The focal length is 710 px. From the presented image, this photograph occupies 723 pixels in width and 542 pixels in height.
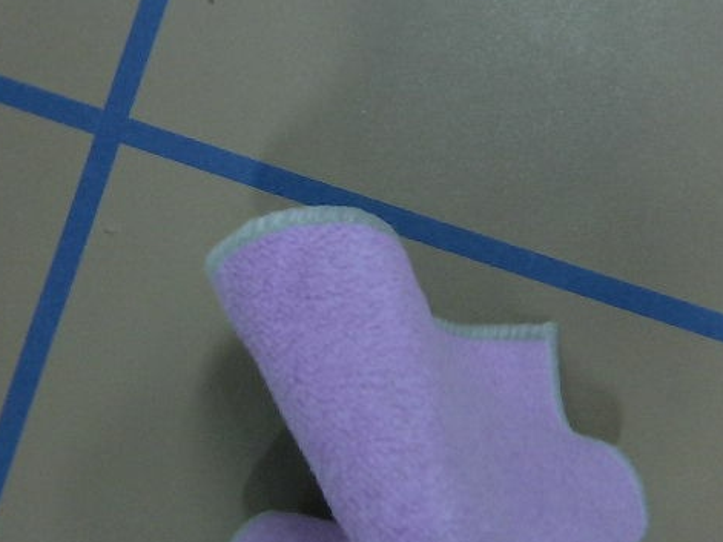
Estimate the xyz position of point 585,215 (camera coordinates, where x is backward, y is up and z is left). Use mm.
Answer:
(-264, 21, -84)

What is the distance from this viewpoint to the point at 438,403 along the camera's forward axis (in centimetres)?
20.3

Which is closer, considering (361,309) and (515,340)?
(361,309)

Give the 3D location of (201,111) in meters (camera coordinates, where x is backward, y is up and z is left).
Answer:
(-0.273, 0.061, 0.060)

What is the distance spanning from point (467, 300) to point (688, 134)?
104mm

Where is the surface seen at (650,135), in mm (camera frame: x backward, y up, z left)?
(-262, 51, -108)

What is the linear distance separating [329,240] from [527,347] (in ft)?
0.306

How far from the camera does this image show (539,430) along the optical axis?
241 mm

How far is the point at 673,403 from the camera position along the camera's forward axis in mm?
262

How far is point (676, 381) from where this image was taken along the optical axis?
262 mm

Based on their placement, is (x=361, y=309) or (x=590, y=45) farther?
(x=590, y=45)

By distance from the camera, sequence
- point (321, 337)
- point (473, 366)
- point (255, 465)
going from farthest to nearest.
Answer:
point (255, 465), point (473, 366), point (321, 337)

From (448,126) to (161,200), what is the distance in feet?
0.369

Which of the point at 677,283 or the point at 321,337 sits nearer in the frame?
the point at 321,337

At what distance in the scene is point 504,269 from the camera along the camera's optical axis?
266mm

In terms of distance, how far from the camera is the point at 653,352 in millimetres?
262

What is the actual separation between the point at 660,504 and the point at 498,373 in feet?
0.276

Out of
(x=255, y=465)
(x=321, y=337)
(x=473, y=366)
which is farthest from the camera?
(x=255, y=465)

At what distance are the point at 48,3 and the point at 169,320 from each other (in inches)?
5.09

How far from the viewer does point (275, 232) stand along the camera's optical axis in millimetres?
213

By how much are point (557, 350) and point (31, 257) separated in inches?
8.01

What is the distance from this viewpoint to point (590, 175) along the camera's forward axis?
0.864 ft

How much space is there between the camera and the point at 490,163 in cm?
26.6
